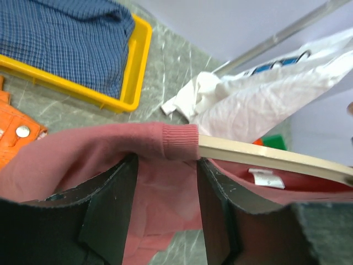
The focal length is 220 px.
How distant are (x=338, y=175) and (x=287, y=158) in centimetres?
5.6

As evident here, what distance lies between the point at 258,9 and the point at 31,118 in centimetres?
61.3

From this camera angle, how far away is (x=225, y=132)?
372 millimetres

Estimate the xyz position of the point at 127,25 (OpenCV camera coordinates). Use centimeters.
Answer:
(-11.2, -25.2, 49.9)

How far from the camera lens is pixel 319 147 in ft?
2.756

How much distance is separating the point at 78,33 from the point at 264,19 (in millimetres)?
500

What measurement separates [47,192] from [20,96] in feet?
0.970

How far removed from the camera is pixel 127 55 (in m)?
0.508

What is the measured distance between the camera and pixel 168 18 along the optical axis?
0.648 meters

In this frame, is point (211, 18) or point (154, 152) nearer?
point (154, 152)

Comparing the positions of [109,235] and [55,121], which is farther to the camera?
[55,121]

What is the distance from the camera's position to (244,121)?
13.59 inches

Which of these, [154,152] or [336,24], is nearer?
[154,152]

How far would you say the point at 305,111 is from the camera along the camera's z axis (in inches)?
36.86

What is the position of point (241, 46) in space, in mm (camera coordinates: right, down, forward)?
(217, -287, 704)

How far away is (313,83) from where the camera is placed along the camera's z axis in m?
0.272

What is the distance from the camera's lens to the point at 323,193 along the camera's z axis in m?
0.189
